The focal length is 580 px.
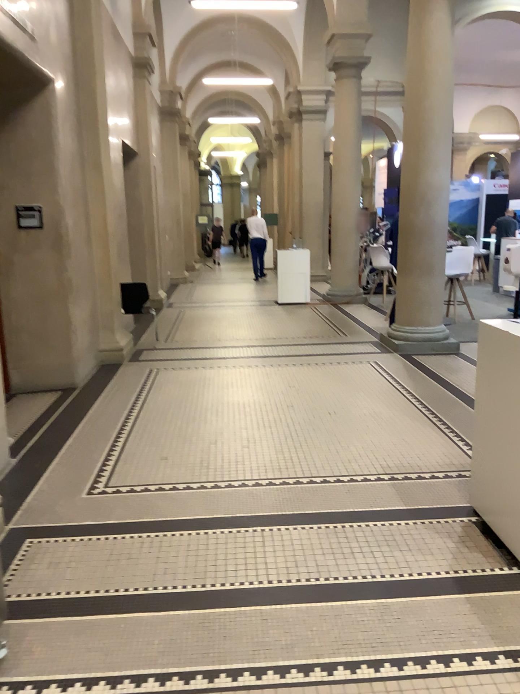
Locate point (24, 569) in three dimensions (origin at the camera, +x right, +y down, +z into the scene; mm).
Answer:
(-1020, 999, 2504)

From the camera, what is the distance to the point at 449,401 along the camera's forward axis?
14.7ft

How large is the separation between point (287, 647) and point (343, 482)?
1.35 meters

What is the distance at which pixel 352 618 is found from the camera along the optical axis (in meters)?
2.16

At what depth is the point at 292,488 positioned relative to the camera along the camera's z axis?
323cm

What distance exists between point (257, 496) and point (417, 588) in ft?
3.48

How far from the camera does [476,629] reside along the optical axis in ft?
6.88

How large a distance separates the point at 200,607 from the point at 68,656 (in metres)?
0.50

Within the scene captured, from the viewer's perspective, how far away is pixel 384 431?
4.02 metres

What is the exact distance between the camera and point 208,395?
191 inches

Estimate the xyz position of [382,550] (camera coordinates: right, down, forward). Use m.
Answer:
(0.56, 0.95, 2.60)

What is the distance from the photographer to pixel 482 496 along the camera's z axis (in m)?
2.81

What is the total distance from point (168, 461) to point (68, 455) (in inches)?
26.3

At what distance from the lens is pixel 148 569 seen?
2492 mm

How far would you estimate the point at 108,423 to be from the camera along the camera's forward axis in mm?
4262

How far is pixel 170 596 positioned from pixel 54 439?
202cm

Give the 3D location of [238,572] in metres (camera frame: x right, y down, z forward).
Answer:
(-0.09, 0.99, 2.45)
